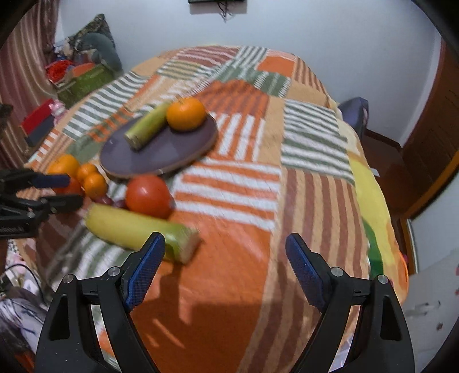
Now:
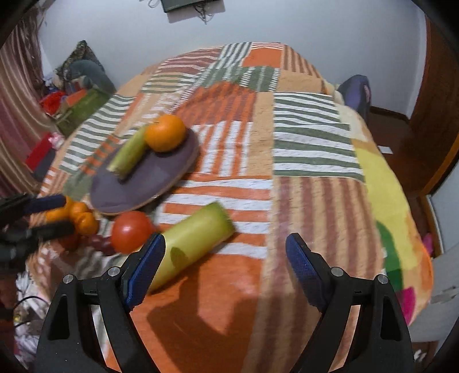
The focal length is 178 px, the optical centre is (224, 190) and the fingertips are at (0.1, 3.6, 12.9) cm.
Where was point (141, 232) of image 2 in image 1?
[159, 196]
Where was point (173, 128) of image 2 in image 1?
[195, 109]
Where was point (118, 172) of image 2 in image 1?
[135, 140]
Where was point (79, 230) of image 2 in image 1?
[86, 191]
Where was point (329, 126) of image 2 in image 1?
[329, 136]
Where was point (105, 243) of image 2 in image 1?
[114, 204]
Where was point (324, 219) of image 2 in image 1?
[322, 205]
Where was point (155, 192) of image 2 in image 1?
[172, 163]
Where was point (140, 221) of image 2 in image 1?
[158, 186]
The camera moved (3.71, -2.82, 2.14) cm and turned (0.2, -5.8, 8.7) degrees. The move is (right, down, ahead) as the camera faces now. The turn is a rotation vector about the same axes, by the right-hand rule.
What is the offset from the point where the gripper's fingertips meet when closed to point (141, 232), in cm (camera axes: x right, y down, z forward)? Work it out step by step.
Same point in image 1: (159, 196)
Lens distortion: too large to triangulate
Depth ≈ 15.0 cm
Right of the camera ≈ -7.7 cm
Down from the camera ≈ 3.9 cm
Offset = (right, down, depth) − fingertips = (-7.7, 3.9, 15.0) − (0.1, 3.6, 12.9) = (-7.8, 0.3, 2.1) cm
Would closing now pinch that exact spot? no
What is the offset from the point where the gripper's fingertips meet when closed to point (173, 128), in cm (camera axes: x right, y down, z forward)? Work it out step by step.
Same point in image 1: (195, 109)
Lens distortion: small
With the camera's turn undone = (195, 109) rotated by (-0.2, 5.8, -8.7) degrees = (202, 115)
Shift in x = 202 − 173 = 29 px
Pixels from centre = 202 − 224 = -22 px
Depth = (focal length × move right − pixels from centre × move ahead) ÷ shift = (178 × 3.71 − (-22) × 2.14) ÷ 29 = (660.38 − (-47.08)) ÷ 29 = 707.46 ÷ 29 = 24.4 cm
Right of the camera ≈ -7.6 cm
Down from the camera ≈ -9.2 cm
Offset = (right, down, depth) − fingertips = (-7.6, -9.2, 24.4) − (0.1, 3.6, 12.9) = (-7.7, -12.8, 11.5) cm
Would closing now pinch that exact spot? no
